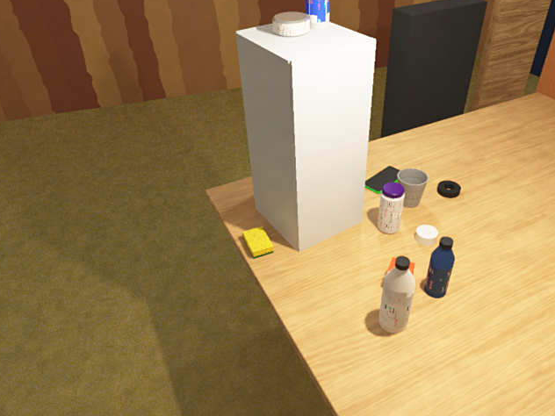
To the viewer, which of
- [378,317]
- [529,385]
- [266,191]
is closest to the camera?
[529,385]

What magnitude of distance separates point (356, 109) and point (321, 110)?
10.7 cm

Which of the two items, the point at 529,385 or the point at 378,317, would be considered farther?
the point at 378,317

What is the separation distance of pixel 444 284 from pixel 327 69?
1.852 ft

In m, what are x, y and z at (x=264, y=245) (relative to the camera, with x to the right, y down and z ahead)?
(-0.034, 0.101, 1.215)

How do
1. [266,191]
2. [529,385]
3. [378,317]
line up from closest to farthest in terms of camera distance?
[529,385] < [378,317] < [266,191]

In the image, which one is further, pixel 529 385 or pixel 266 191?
pixel 266 191

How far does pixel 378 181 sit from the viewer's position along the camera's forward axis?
4.764 ft

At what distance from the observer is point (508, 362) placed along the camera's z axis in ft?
3.020

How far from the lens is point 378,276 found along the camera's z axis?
113.6 centimetres

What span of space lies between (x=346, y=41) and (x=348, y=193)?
40.0cm

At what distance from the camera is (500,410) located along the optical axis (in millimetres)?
842

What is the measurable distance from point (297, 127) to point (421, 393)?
0.613m

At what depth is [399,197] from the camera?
1.178m

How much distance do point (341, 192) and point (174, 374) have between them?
1.031 metres

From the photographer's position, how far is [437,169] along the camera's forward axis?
4.921 ft

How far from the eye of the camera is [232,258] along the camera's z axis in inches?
86.87

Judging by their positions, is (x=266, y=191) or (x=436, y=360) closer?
(x=436, y=360)

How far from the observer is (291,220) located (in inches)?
46.48

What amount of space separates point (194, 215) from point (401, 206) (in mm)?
1514

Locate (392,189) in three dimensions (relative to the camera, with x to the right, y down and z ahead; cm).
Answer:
(31.1, -5.1, 119.0)

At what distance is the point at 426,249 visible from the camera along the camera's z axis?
3.938 feet

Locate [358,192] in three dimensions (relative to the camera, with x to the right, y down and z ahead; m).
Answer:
(0.225, -0.043, 1.228)
